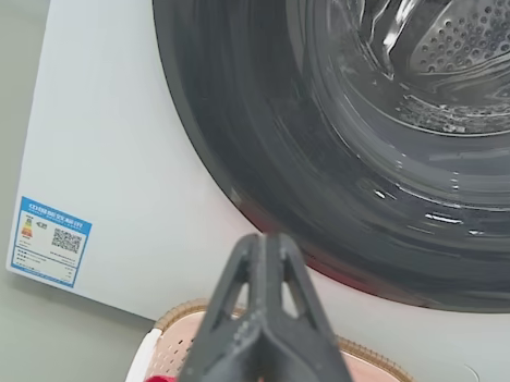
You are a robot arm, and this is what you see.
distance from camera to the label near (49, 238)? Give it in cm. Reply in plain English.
From the viewpoint of this photo, the label near (49, 238) is 54.5 centimeters away.
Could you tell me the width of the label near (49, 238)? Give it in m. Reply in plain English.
From the image, the width of the label near (49, 238) is estimated at 0.072 meters.
